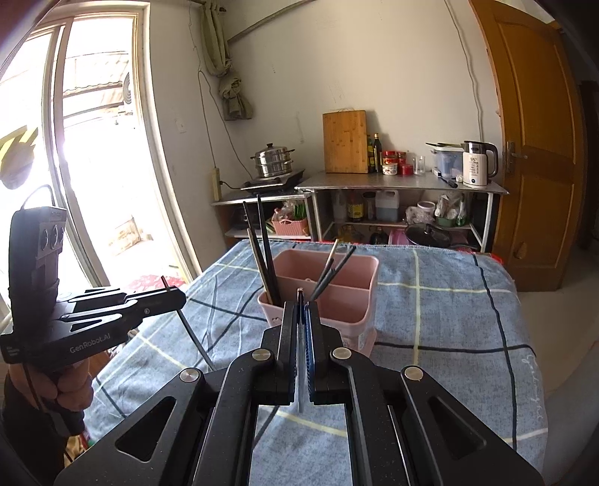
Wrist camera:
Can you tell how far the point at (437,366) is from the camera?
about 0.25 meters
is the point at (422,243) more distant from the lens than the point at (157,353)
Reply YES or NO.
YES
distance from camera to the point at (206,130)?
about 1.35 meters
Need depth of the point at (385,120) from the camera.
about 1.27 meters
